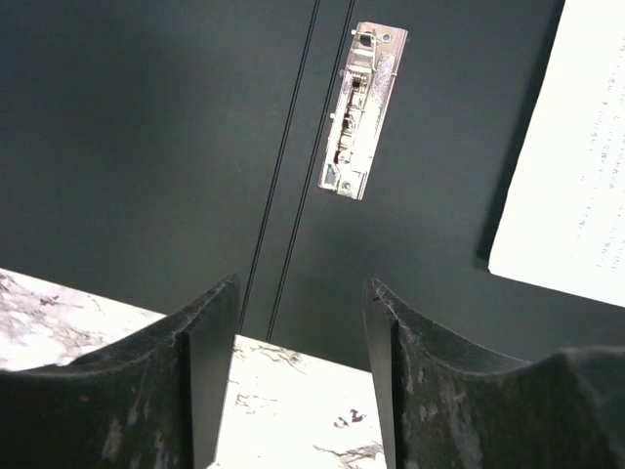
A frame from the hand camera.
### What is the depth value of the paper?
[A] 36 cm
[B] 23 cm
B

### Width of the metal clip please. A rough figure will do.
3 cm

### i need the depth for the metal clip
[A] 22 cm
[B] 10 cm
A

